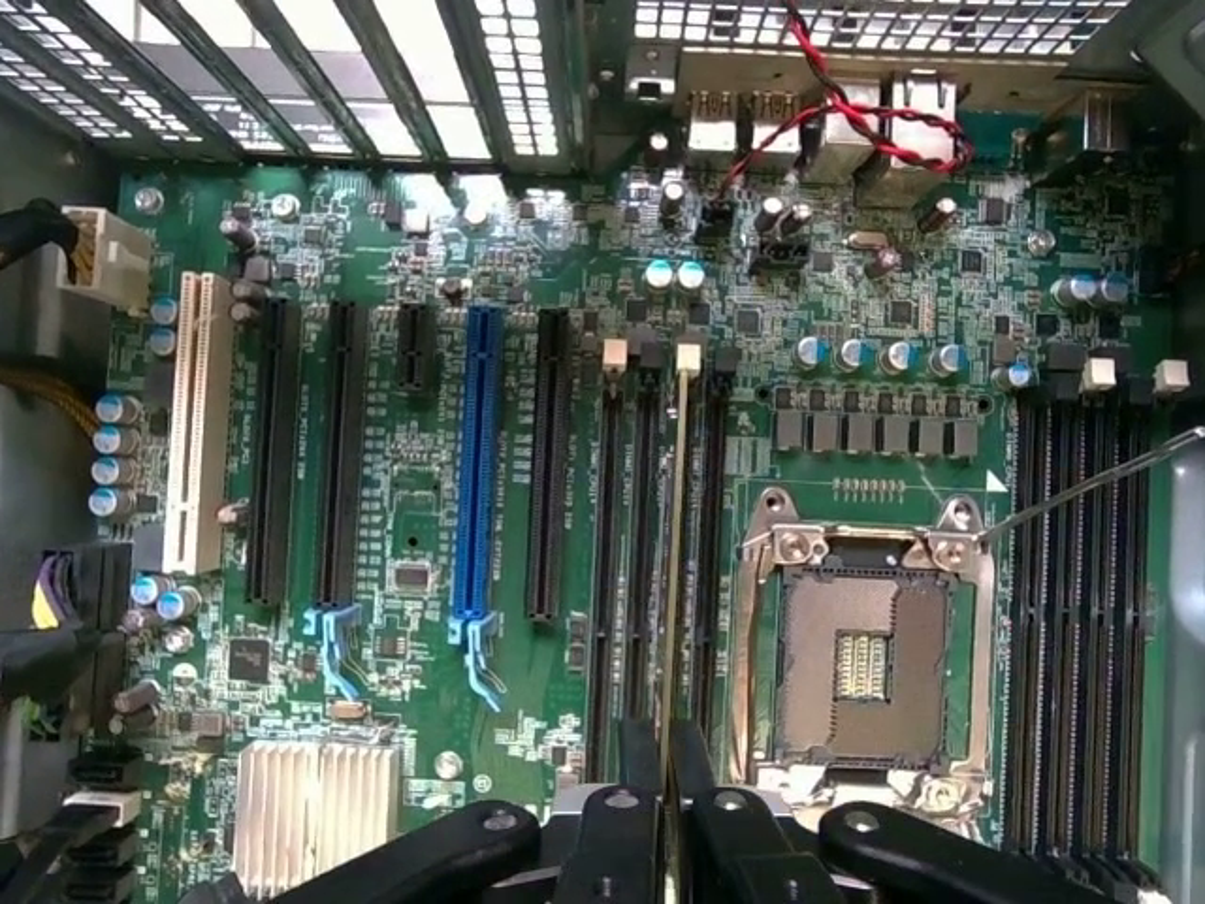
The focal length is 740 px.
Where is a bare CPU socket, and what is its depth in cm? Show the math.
Pixel: (867, 650)
Edges: (858, 764), (867, 571)
Apparent size = √((867 − 858)² + (764 − 571)²) = 193 px
True size ≈ 5.7 cm
Depth = focal length × true size ÷ apparent size = 740 × 5.7 ÷ 193 = 21.9 cm
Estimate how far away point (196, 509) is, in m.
0.208
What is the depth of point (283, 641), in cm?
22.1
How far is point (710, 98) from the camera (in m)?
0.208
